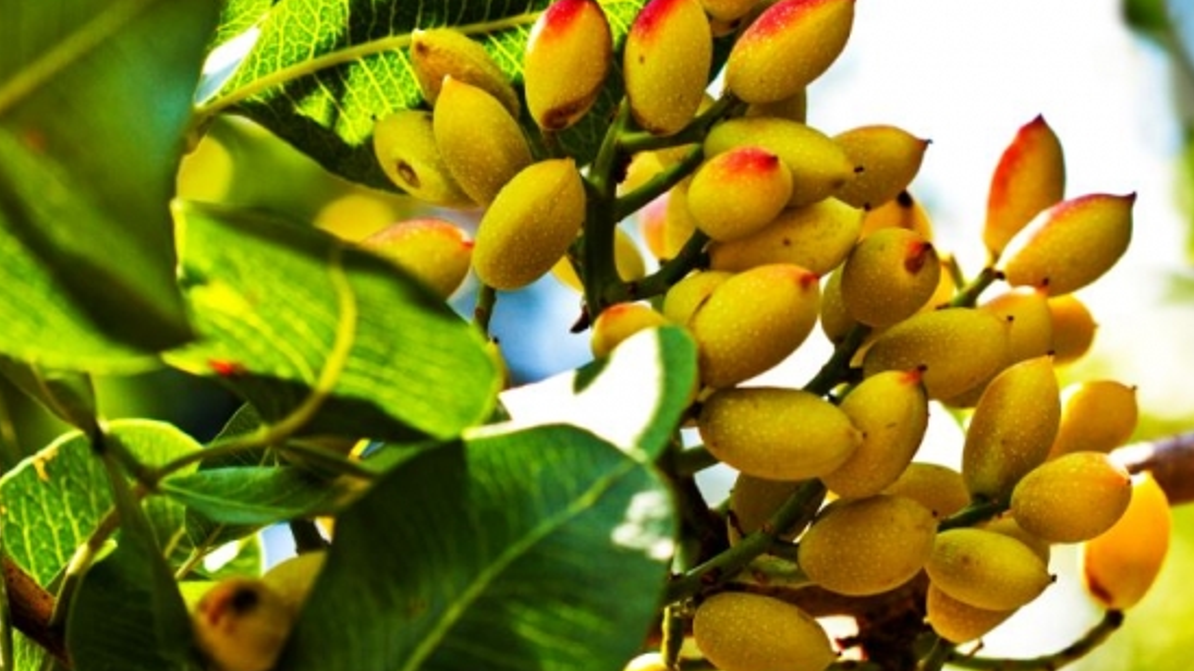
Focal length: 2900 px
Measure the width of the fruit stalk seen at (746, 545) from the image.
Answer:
0.3 cm
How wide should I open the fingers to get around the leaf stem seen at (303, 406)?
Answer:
0.2 cm
